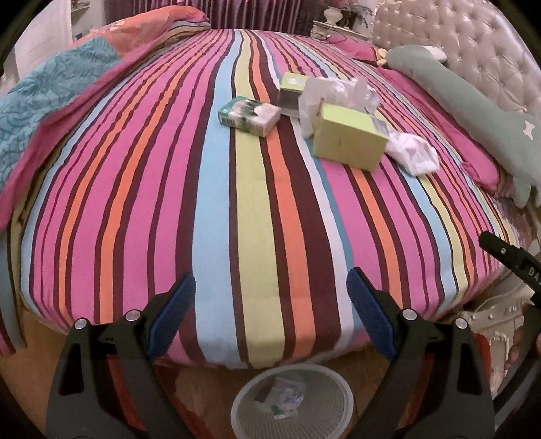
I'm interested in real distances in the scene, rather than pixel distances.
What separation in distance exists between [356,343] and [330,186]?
167 millimetres

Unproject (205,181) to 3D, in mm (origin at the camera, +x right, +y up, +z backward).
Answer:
(-64, 39, -198)

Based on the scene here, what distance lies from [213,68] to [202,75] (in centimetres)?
5.7

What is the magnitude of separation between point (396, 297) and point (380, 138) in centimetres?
17.2

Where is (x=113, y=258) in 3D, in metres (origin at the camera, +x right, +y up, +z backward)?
(-0.141, -0.034, -0.146)

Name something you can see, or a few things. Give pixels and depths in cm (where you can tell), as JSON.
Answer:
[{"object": "white mesh bin", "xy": [292, 402]}, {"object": "green-and-white carton", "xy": [250, 115], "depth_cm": 23.4}, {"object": "yellow-green box", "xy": [350, 140], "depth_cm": 20.9}, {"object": "striped bed", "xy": [169, 209], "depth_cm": 17.6}, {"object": "crumpled white tissue", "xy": [413, 152], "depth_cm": 24.2}, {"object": "grey-green plush pillow", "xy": [480, 125]}]

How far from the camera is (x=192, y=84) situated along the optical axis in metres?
0.32

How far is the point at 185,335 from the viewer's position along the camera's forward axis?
13.4 cm

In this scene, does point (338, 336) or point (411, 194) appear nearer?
point (338, 336)

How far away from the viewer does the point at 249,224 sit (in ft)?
0.59

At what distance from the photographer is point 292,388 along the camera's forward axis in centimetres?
39.6

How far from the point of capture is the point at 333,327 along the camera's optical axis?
0.15 m

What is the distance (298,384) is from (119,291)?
1.614ft

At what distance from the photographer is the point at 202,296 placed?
5.82 inches

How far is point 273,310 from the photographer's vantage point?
0.15 metres

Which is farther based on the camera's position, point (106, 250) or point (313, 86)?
point (313, 86)

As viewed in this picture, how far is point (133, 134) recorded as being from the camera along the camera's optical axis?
22.6cm

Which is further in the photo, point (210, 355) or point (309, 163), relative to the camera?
point (309, 163)
